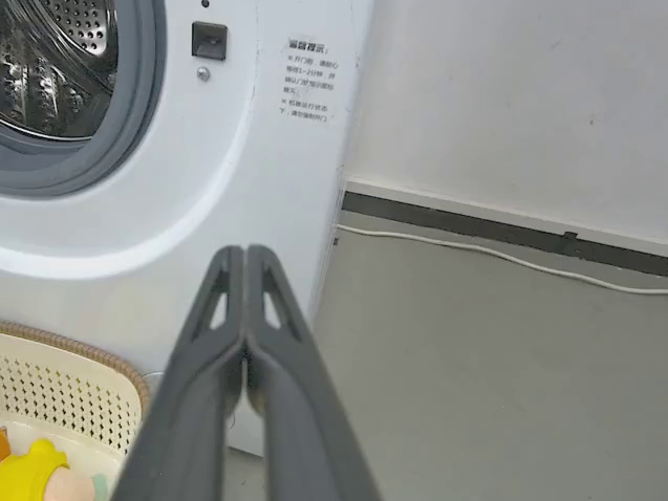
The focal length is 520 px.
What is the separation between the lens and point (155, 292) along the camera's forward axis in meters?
0.434

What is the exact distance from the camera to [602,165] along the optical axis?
884mm

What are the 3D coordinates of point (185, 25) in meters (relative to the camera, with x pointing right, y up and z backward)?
(-0.093, 0.143, -0.306)

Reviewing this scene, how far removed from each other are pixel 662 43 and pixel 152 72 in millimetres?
729

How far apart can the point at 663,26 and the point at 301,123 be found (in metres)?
0.666

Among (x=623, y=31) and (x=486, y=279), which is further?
(x=486, y=279)

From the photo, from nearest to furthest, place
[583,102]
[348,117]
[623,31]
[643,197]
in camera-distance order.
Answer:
[348,117]
[623,31]
[583,102]
[643,197]

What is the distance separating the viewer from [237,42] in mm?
307

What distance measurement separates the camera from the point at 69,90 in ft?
1.434

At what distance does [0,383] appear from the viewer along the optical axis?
0.542 metres

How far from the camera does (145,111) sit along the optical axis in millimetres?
347

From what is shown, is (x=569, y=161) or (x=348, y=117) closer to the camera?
(x=348, y=117)

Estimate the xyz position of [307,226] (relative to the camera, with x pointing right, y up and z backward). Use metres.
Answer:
(-0.019, 0.017, -0.364)

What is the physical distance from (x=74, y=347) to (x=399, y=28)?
0.638m

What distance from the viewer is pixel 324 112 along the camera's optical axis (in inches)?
12.19

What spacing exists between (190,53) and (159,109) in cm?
5.0

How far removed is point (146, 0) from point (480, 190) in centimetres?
74.1

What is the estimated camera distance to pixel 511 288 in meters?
0.917

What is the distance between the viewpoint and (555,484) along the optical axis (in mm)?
668

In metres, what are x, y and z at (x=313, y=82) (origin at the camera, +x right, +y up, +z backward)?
(-0.013, 0.099, -0.299)

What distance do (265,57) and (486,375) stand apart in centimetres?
60.9

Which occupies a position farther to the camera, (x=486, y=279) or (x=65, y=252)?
(x=486, y=279)

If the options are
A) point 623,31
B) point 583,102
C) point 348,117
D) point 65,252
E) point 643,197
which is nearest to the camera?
point 348,117
